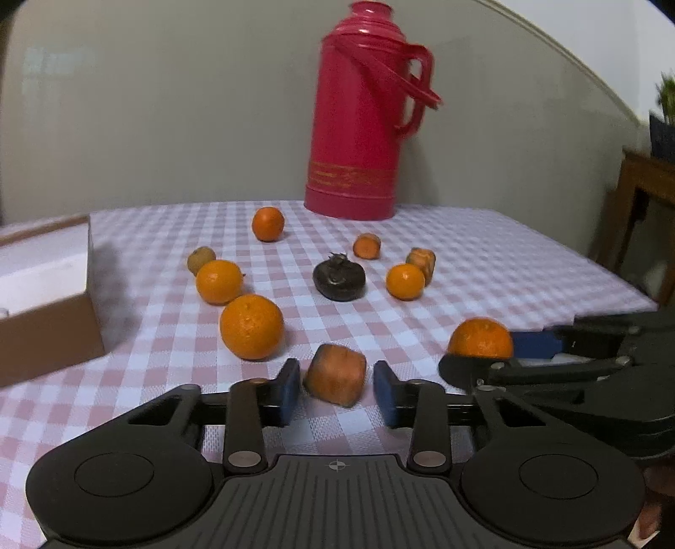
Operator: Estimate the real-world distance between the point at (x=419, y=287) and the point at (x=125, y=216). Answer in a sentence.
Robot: In the real scene, the point at (x=419, y=287) and the point at (x=125, y=216) are separated by 43.1 cm, point to point.
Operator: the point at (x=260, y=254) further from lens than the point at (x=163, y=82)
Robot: no
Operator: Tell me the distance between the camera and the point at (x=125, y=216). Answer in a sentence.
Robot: The point at (x=125, y=216) lies at roughly 39.4 cm from the camera.
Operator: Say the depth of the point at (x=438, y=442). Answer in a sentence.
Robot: Relative to the camera, the point at (x=438, y=442) sits at a depth of 6.8 cm.
